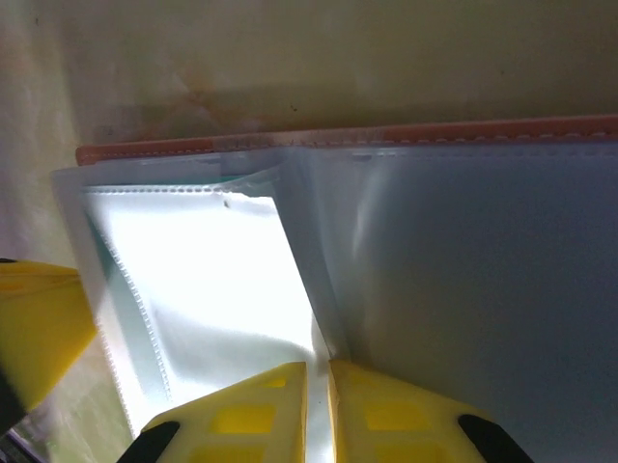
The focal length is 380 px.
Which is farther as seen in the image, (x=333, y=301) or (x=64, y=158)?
(x=64, y=158)

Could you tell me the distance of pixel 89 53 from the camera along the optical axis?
0.367 feet

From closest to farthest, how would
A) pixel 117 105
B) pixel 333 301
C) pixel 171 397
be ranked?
pixel 333 301 → pixel 117 105 → pixel 171 397

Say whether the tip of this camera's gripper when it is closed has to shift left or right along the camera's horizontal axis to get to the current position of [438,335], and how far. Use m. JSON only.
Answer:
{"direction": "right", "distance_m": 0.025}

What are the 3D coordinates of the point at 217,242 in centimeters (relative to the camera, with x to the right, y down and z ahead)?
(-2.4, 0.3, 9.5)

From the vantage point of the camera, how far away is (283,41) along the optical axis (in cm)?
7.8

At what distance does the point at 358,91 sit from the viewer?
0.073 m

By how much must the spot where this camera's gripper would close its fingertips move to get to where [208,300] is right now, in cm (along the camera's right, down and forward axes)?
(-3.1, -1.7, 1.3)

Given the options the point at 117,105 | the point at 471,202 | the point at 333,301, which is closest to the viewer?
the point at 471,202

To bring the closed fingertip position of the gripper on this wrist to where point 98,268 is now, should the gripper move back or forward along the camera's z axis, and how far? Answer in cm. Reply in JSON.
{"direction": "forward", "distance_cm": 1.9}

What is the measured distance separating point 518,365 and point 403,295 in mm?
25

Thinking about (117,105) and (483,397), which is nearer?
(483,397)

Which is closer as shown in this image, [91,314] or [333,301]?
[333,301]

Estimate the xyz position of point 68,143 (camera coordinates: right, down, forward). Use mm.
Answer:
(-87, -32, 133)

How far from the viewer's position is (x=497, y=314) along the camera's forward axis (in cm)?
7.1

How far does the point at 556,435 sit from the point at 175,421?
0.238 ft

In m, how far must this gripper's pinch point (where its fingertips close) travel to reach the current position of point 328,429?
0.018

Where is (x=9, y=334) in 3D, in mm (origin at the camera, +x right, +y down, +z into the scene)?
(-82, 28, 100)

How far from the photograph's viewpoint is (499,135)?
6.2 cm

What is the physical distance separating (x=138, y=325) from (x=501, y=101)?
12.0 centimetres

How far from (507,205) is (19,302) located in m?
0.124

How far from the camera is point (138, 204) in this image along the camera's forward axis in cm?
10.0

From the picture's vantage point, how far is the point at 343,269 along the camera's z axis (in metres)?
0.085

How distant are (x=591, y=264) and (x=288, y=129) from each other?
6.3 centimetres

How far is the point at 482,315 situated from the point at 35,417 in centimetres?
33.9

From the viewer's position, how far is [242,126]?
90 mm

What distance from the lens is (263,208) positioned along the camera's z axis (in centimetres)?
8.4
